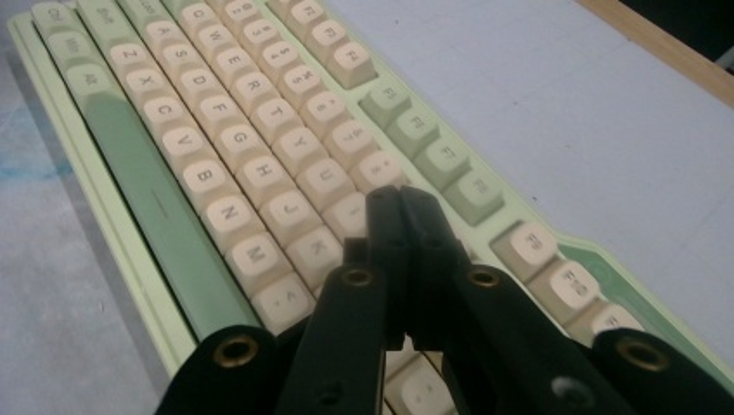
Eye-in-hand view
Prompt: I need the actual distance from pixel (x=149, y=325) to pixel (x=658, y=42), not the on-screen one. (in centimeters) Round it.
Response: ~41 cm

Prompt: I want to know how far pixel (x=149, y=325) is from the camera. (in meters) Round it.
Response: ~0.12 m

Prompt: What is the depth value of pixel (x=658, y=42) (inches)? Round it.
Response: ~12 in

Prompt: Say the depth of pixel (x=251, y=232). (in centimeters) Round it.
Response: ~13 cm

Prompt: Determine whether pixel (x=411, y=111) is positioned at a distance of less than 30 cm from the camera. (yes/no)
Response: yes

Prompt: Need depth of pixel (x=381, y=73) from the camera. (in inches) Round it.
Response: ~7 in

